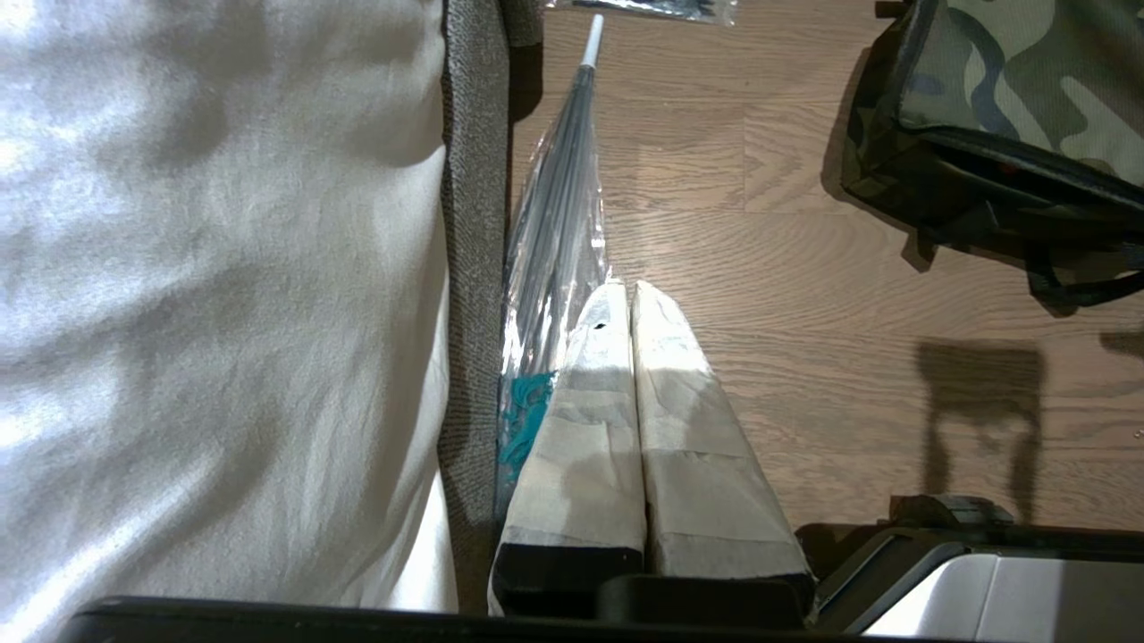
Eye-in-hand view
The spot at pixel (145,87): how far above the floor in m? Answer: 0.524 metres
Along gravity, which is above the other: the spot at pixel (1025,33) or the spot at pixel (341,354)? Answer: the spot at pixel (341,354)
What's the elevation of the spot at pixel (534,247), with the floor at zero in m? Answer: 0.035 metres
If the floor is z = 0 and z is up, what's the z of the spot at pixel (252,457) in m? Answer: 0.486 metres
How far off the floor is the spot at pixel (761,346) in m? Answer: 0.000 metres
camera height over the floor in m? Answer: 0.631 metres
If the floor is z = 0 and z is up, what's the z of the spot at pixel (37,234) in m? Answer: 0.539 metres
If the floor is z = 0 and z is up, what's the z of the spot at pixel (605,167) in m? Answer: 0.000 metres
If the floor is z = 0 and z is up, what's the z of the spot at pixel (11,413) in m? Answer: 0.539 metres
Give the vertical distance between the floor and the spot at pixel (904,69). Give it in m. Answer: 0.158 metres
